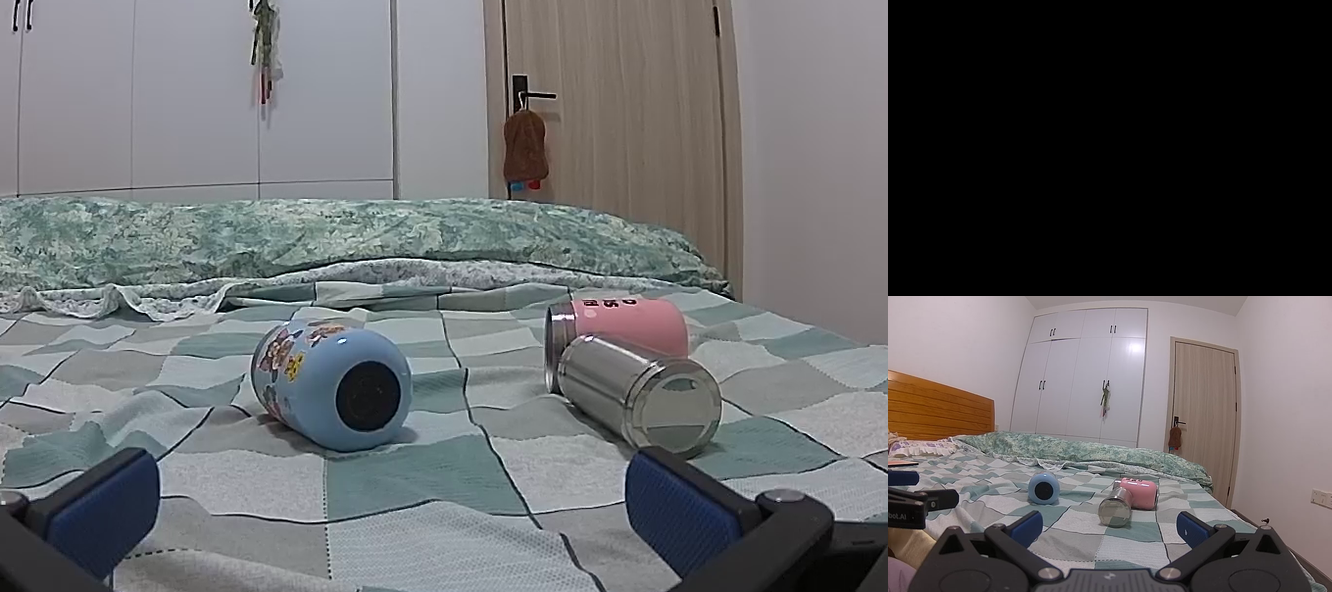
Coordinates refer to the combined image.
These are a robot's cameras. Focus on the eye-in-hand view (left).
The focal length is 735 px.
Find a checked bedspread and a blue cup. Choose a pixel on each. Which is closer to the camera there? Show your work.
Checked bedspread: at (418, 531), depth ≈ 32.0 cm
Blue cup: at (334, 389), depth ≈ 44.6 cm
Comparison: 32.0 < 44.6
Closer: checked bedspread
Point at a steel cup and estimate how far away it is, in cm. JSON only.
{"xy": [633, 394], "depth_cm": 41.0}
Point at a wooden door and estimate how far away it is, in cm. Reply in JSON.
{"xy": [604, 31], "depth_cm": 232.8}
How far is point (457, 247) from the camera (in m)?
1.135
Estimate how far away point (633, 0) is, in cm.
232.4
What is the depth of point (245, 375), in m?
0.654
